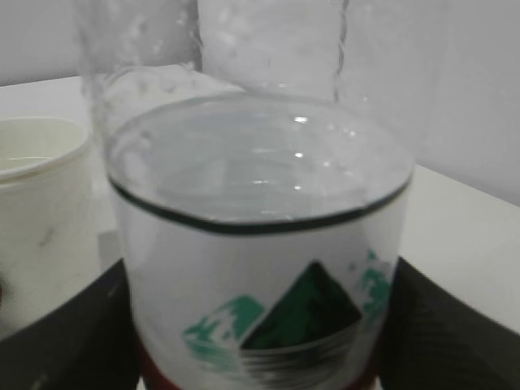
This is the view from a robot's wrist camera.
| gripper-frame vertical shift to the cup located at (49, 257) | down: 0.049 m |
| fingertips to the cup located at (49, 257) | 0.138 m |
